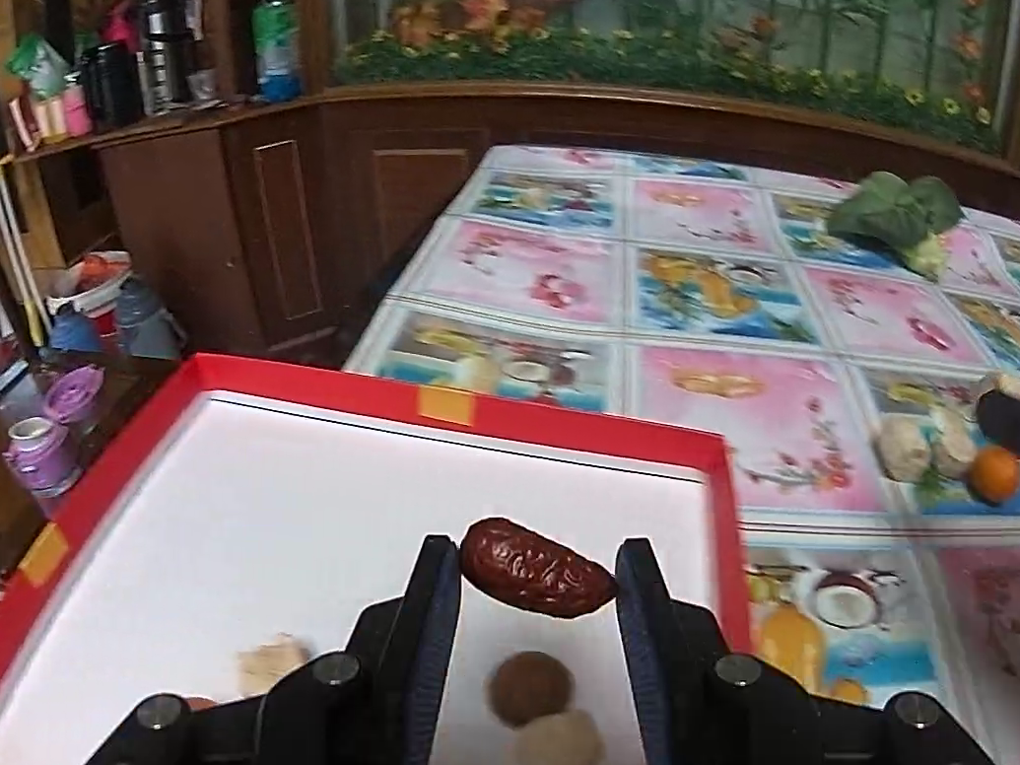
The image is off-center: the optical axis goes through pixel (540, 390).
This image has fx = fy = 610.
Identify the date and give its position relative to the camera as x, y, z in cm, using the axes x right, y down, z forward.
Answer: 0.0, 3.5, 11.2
